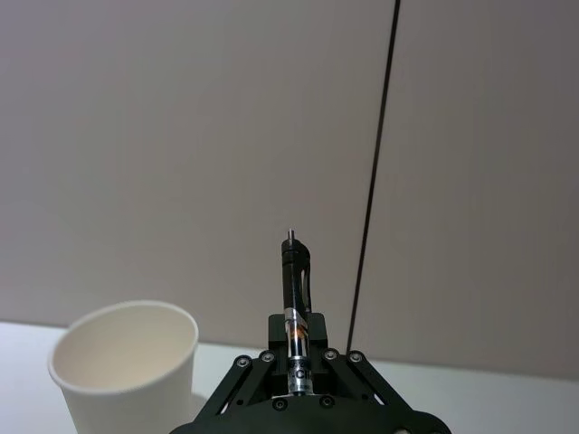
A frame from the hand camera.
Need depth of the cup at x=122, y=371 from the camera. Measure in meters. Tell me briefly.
Roughly 0.260 m from the viewpoint.
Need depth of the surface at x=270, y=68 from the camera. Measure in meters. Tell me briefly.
Roughly 0.285 m from the viewpoint.
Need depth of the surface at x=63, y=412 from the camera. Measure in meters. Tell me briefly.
Roughly 0.307 m from the viewpoint.
